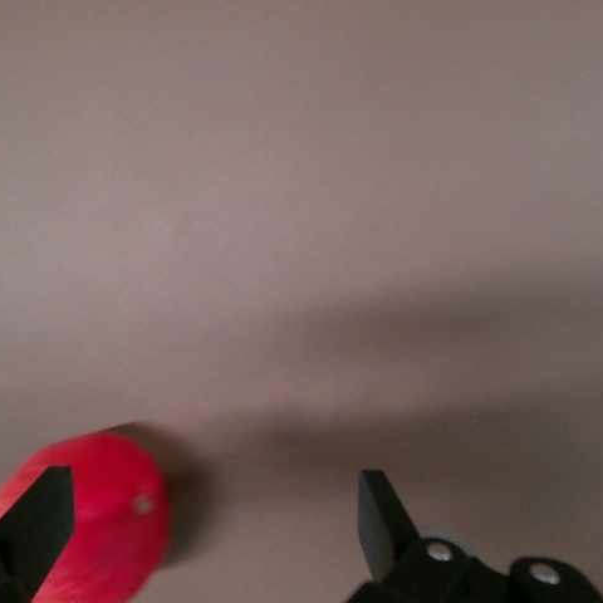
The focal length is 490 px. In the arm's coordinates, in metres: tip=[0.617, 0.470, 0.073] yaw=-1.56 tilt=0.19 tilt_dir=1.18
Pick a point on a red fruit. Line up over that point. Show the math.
Red fruit: pixel (116, 547)
Going straight down, the gripper lands at: (255, 419)
Error right in the picture ~ -0.045 m
Error up in the picture ~ -0.036 m
Picture right, in the arm's axes = (cos(yaw), sin(yaw)) = (cos(-1.56), sin(-1.56)) = (0.011, -1.000)
Picture up, in the arm's axes = (-sin(yaw), cos(yaw)) = (1.000, 0.011)
Move = error right * picture right + error up * picture up = -0.045 * (0.011, -1.000) + (-0.036) * (1.000, 0.011) = (-0.036, 0.045) m
Target = tip + move = (0.617, 0.470) + (-0.036, 0.045) = (0.581, 0.515) m
Length of the move = sqrt((-0.036)**2 + 0.045**2) = 0.058 m
Lined up before moving (within 0.02 m)? 0.058 >= 0.02, so no
